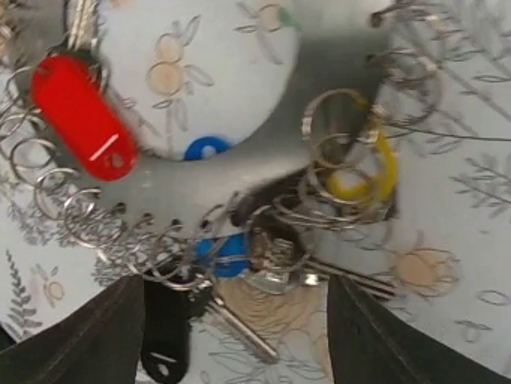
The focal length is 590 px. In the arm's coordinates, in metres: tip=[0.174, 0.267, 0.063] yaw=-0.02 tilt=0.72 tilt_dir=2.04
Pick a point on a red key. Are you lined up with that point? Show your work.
Red key: at (66, 95)
Where the gripper would land if it went straight down: (291, 240)
Gap right in the picture ≈ -0.081 m
Gap up in the picture ≈ 0.045 m
Picture right, in the arm's axes = (cos(yaw), sin(yaw)) = (cos(-0.02), sin(-0.02)) = (1.000, -0.020)
Picture up, in the arm's axes = (-sin(yaw), cos(yaw)) = (0.020, 1.000)
Move = gap right × picture right + gap up × picture up = -0.081 × (1.000, -0.020) + 0.045 × (0.020, 1.000) = (-0.080, 0.047) m
Goal = tip + move = (0.174, 0.267) + (-0.080, 0.047) = (0.094, 0.314) m
Distance to move = √((-0.080)² + 0.047²) = 0.093 m
Lined up (within 0.02 m)? 0.093 ≥ 0.02, so no
